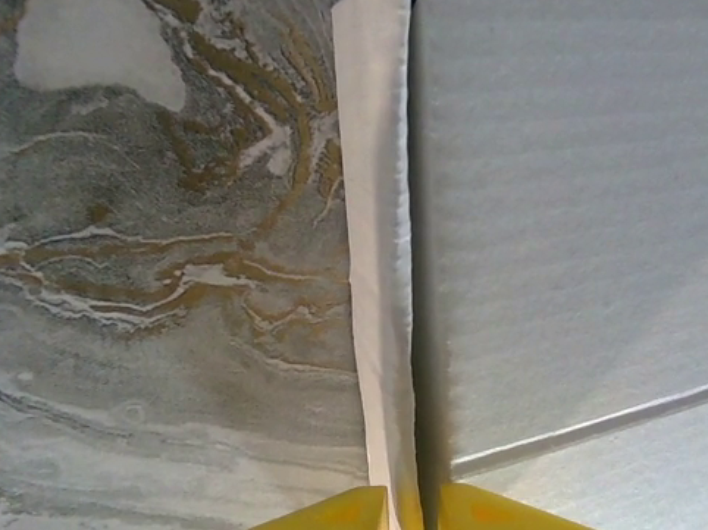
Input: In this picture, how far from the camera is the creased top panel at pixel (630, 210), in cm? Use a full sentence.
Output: Along the camera's viewing axis, the creased top panel at pixel (630, 210) is 11.2cm out.
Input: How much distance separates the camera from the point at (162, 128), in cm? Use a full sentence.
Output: From the viewpoint of this photo, the point at (162, 128) is 9.0cm away.
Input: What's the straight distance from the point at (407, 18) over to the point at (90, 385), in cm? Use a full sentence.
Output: A string stretched from the point at (407, 18) to the point at (90, 385) would measure 7.6cm.
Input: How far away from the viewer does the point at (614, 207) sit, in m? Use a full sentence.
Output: The point at (614, 207) has a depth from the camera of 0.110m.
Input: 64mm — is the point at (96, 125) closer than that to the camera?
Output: no
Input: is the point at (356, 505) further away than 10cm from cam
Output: no
